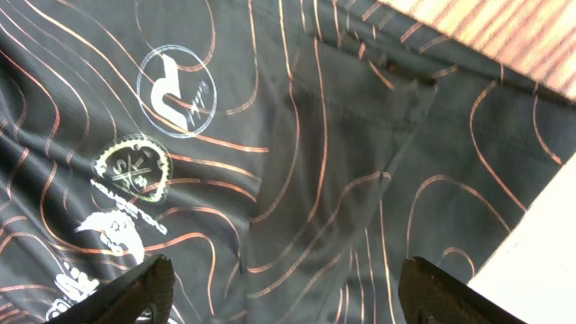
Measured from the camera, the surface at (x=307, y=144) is 15.2 cm away.
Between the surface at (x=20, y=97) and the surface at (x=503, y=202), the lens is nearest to the surface at (x=503, y=202).
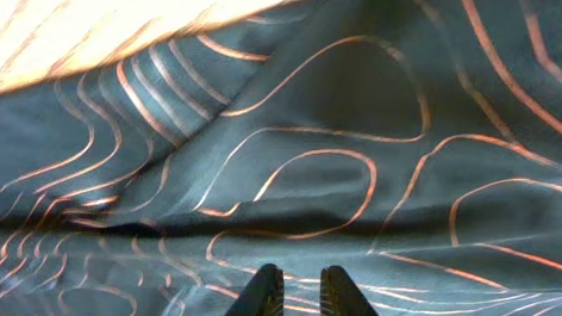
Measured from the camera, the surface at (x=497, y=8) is 10.2 cm away.
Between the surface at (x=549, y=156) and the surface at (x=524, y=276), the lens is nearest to the surface at (x=549, y=156).
